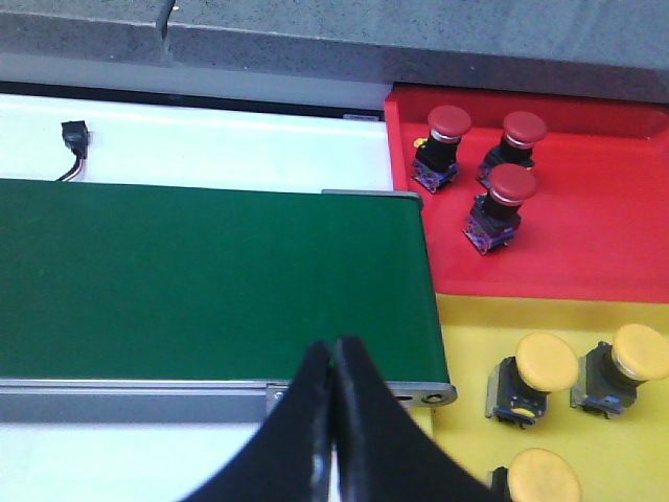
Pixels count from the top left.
Input: distance camera the spot at pixel (644, 222)
Round it.
Output: ~19 inches
Input: How much further away from here is the spot at pixel (129, 185) than the spot at pixel (273, 364)? Round it.
Output: ~3 inches
Input: please estimate depth for the spot at pixel (107, 160)
Round it.
Output: ~19 inches
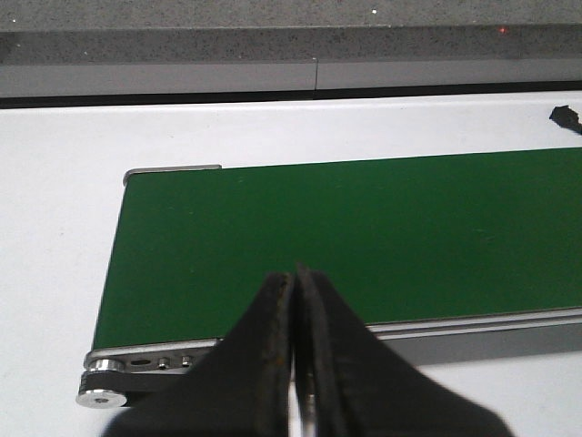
Input: distance camera the spot at pixel (494, 174)
Round it.
Output: ~15 inches
Input: How much further away from here is the spot at pixel (484, 148) than the spot at pixel (201, 318)? Round it.
Output: ~8 inches
Input: please estimate depth for the spot at pixel (392, 147)
Round it.
Output: ~20 inches
